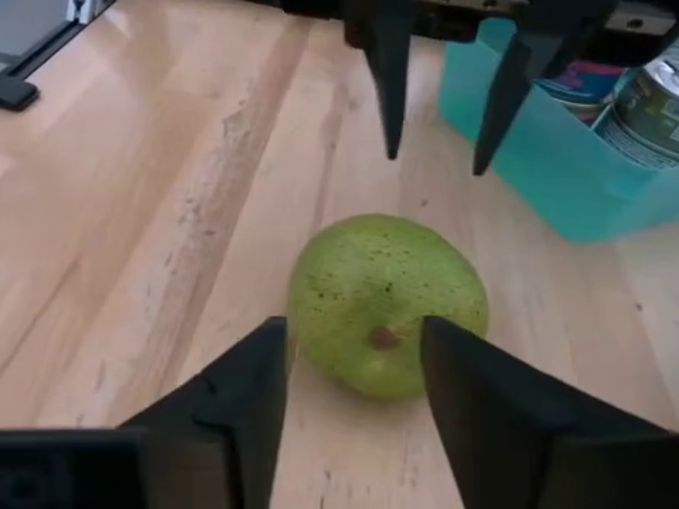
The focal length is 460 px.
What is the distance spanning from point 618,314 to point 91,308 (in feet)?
0.92

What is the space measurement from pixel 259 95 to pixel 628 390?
302 mm

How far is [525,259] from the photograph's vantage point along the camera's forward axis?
28.4 centimetres

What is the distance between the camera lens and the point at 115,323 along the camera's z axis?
206mm

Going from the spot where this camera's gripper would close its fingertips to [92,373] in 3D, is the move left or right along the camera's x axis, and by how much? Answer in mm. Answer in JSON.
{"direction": "left", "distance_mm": 109}

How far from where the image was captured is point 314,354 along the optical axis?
17.7 centimetres

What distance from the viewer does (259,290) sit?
0.767 ft

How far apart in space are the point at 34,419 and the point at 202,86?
261mm

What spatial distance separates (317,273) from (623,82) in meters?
0.32

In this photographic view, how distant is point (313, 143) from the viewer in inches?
12.72

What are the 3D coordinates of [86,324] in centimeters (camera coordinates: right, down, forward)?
(-11.7, 3.2, 20.3)

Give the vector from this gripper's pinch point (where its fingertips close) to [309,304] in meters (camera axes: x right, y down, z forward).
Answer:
(-0.015, 0.000, 0.063)

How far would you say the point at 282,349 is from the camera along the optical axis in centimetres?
8.7

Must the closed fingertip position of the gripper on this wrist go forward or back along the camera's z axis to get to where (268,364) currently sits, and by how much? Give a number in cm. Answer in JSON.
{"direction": "back", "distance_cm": 3.2}

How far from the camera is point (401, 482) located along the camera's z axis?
18.5cm

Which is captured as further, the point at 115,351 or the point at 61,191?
the point at 61,191

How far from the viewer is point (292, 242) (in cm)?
25.9

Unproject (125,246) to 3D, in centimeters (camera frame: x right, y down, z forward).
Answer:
(-11.4, -0.4, 23.5)

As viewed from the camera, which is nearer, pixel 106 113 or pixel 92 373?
pixel 92 373

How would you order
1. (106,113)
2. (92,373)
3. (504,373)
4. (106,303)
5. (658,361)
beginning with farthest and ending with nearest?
1. (106,113)
2. (658,361)
3. (106,303)
4. (92,373)
5. (504,373)

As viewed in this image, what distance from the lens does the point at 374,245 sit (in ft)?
0.57

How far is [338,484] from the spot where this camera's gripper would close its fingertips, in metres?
0.10

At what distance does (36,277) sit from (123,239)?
0.04 metres

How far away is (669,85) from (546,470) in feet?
1.14

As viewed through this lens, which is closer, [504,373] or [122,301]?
[504,373]

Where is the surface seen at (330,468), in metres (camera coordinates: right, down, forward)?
(-0.004, 0.086, 0.183)

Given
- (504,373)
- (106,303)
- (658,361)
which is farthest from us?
(658,361)
